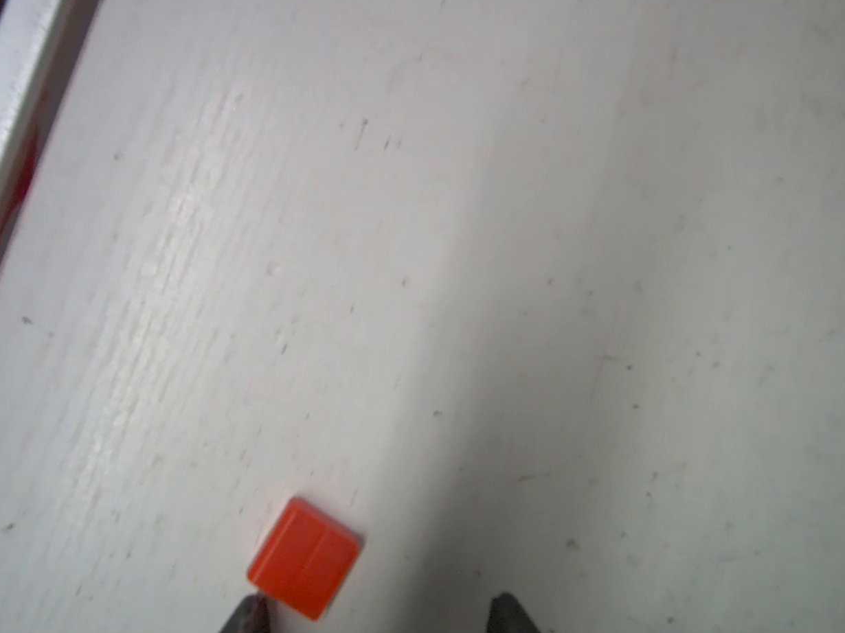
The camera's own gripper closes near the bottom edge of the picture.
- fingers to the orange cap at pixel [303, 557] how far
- 0.8 in.
